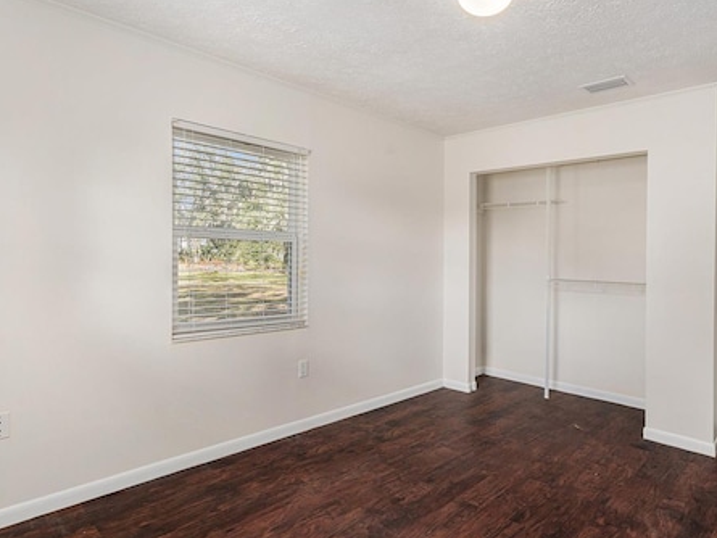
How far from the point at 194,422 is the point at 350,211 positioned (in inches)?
74.7

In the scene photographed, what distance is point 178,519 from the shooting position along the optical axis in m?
2.54

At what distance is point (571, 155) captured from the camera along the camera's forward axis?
3773 millimetres

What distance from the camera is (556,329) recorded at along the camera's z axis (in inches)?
182

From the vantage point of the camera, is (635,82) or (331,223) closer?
(635,82)

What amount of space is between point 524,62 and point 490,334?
312 cm

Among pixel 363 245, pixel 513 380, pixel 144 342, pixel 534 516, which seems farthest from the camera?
pixel 513 380

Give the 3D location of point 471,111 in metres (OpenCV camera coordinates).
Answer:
(0.95, -1.32, 3.90)

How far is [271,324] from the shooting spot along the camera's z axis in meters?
3.49

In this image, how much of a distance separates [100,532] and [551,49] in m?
3.43

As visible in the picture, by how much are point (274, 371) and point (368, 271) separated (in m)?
1.14

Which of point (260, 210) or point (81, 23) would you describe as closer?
point (81, 23)

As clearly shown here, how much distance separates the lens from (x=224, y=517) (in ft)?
8.32

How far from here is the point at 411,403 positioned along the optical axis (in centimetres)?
431

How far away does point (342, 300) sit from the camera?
3904mm

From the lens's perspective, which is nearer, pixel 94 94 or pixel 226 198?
pixel 94 94

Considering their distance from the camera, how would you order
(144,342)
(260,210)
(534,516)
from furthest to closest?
(260,210)
(144,342)
(534,516)

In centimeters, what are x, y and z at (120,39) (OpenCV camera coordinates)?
(-129, -127, 276)

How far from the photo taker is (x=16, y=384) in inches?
99.3

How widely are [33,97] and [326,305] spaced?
217 centimetres

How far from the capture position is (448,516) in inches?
96.8

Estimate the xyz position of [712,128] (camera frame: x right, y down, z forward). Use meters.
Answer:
(2.41, -0.96, 3.00)

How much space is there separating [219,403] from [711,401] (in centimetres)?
328
